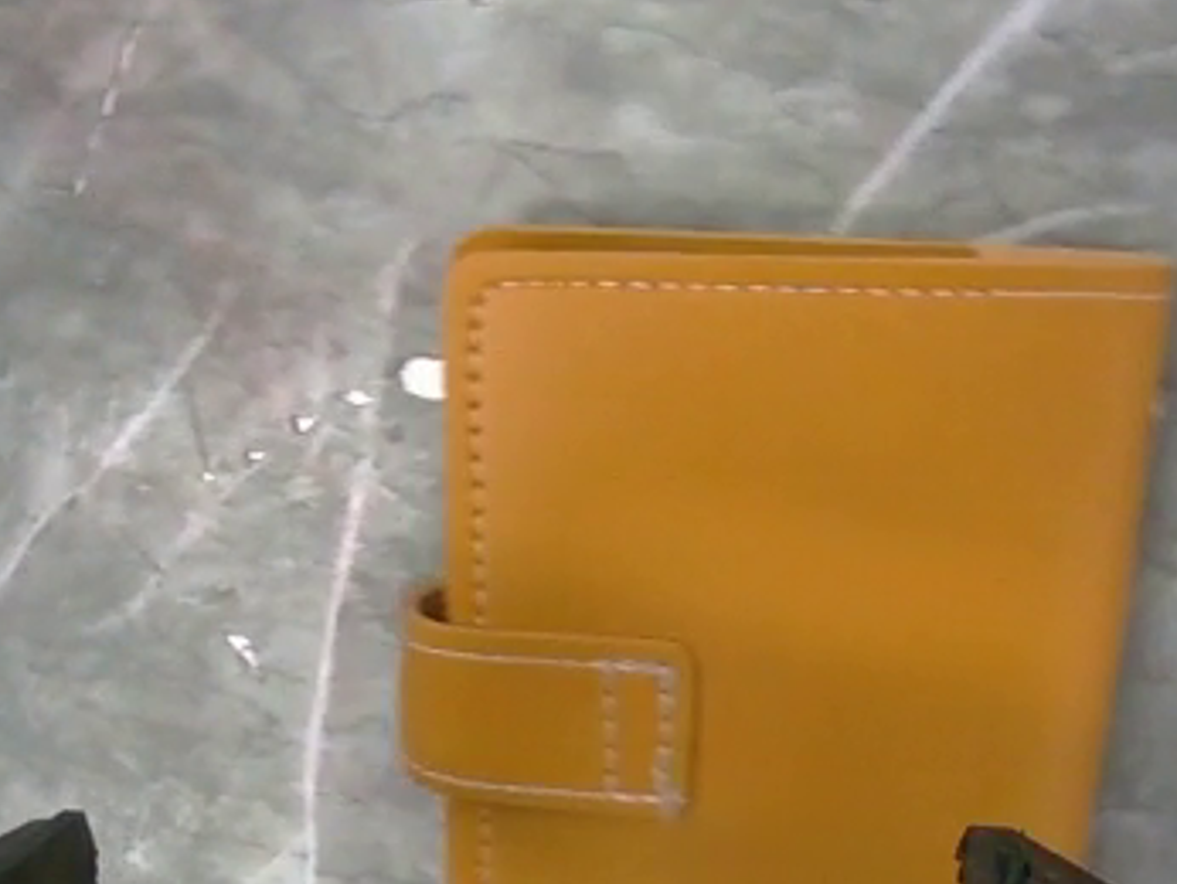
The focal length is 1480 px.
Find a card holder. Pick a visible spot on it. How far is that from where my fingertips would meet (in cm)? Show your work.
Where the fingertips would meet: pixel (513, 852), depth ≈ 14.9 cm
Card holder: pixel (770, 620), depth ≈ 16.2 cm
Forward = object depth − fingertip depth = 16.2 − 14.9 = 1.3 cm
Right of the fingertips ≈ 2.8 cm
Down from the fingertips ≈ -2.4 cm
Total distance = √(forward² + right² + down²) = √(1.3² + 2.8² + (-2.4)²) = 3.9 cm
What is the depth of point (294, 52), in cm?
17.2
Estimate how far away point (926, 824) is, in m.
0.17
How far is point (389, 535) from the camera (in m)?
0.19
